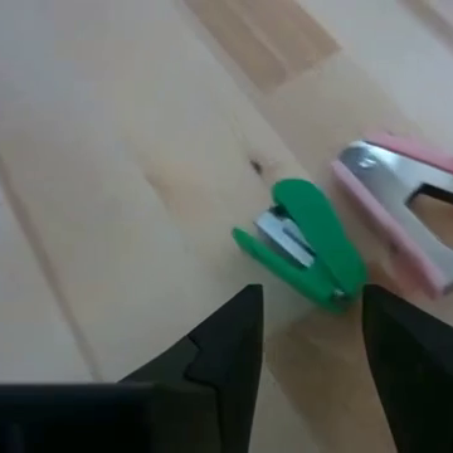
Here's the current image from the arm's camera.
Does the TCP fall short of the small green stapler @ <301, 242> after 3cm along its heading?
No.
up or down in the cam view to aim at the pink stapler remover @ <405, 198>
up
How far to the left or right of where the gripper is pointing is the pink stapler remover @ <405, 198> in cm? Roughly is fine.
right: 3
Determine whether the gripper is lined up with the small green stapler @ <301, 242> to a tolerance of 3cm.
Yes.
